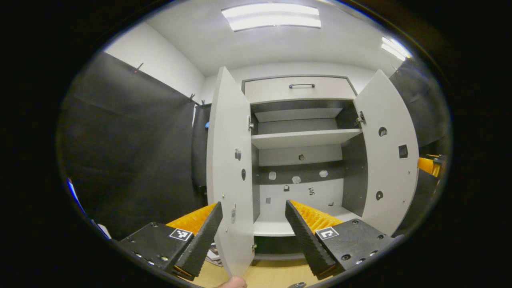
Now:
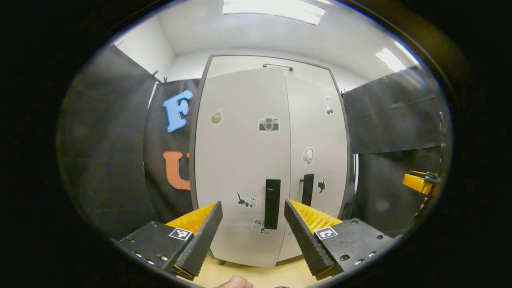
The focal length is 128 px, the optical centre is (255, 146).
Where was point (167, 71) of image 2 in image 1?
[201, 93]
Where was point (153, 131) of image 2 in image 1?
[199, 150]
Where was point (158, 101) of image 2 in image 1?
[200, 122]
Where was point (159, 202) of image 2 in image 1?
hidden
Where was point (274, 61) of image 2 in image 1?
[298, 80]
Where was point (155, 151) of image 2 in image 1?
[202, 167]
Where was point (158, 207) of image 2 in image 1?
hidden
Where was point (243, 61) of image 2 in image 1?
[272, 82]
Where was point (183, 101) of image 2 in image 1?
hidden
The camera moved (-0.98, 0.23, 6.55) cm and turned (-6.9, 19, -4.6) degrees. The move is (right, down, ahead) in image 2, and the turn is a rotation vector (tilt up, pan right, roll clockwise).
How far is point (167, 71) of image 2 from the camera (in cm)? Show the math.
In image 1: (201, 93)
Lens distortion: too large to triangulate
Estimated depth ≈ 110.0 cm
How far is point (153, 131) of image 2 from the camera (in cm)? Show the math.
In image 1: (199, 150)
Lens distortion: too large to triangulate
Estimated depth ≈ 73.5 cm
